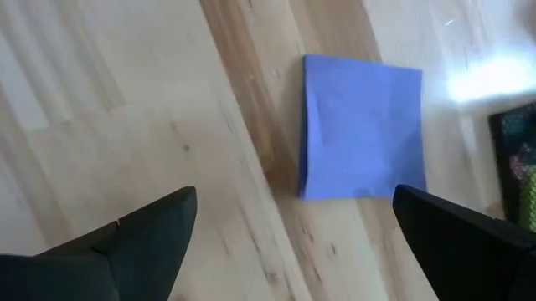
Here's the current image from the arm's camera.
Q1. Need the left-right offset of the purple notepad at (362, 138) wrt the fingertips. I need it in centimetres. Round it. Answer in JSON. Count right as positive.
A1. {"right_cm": 4}

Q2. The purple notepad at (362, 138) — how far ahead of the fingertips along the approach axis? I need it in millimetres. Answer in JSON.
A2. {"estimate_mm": 46}

